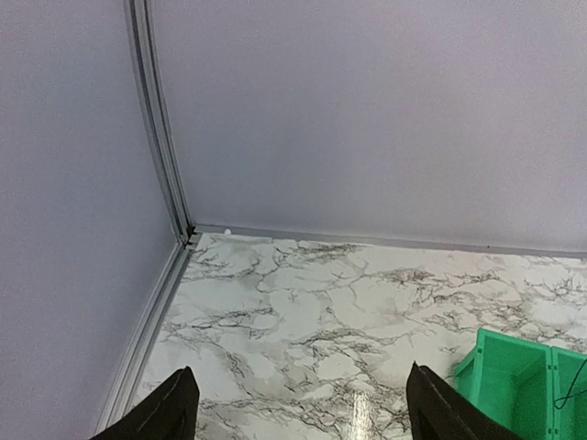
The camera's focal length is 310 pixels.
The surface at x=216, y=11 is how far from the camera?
0.36 metres.
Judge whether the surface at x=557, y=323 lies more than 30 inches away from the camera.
no
